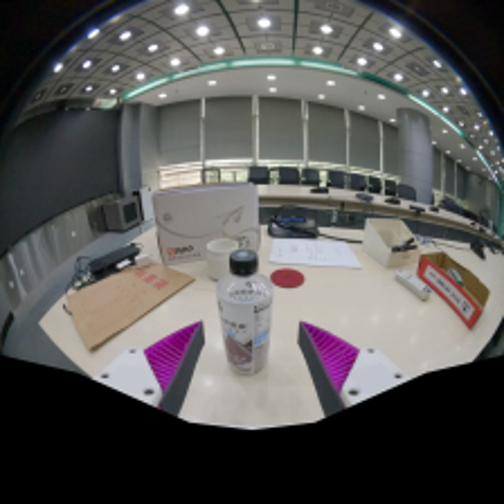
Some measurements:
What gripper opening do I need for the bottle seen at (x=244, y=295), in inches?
About 2 inches, judging by the image.
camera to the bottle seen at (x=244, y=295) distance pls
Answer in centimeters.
The camera is 20 centimeters from the bottle seen at (x=244, y=295).
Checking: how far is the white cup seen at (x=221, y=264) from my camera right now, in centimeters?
48 centimeters or so.
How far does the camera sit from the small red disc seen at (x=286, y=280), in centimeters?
It's roughly 50 centimeters from the lens.
